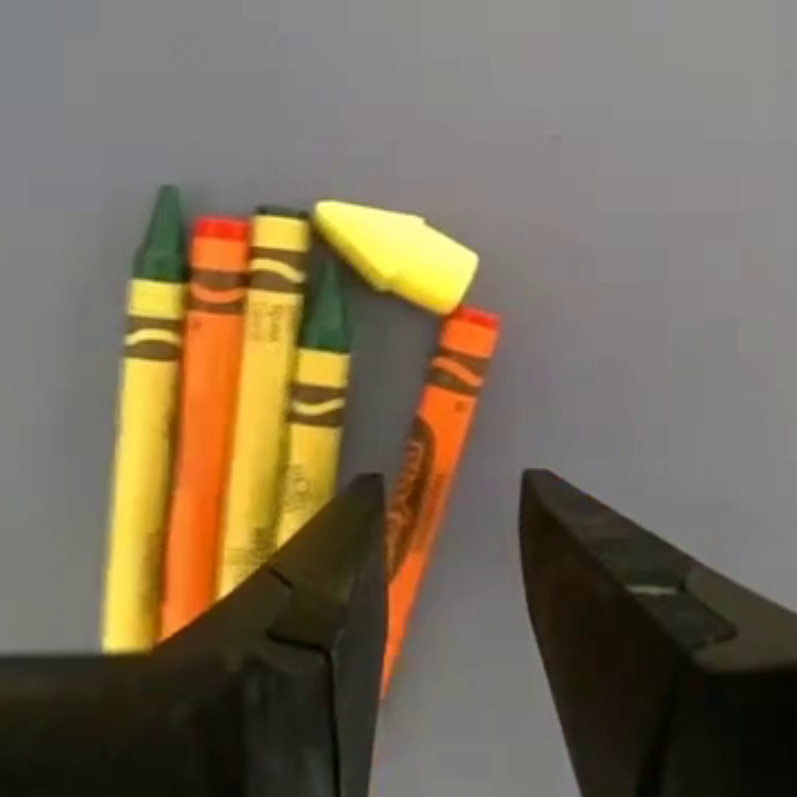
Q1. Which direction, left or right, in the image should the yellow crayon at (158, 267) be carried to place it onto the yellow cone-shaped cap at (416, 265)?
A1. Right

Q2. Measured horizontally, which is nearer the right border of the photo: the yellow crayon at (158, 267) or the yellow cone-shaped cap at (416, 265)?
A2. The yellow cone-shaped cap

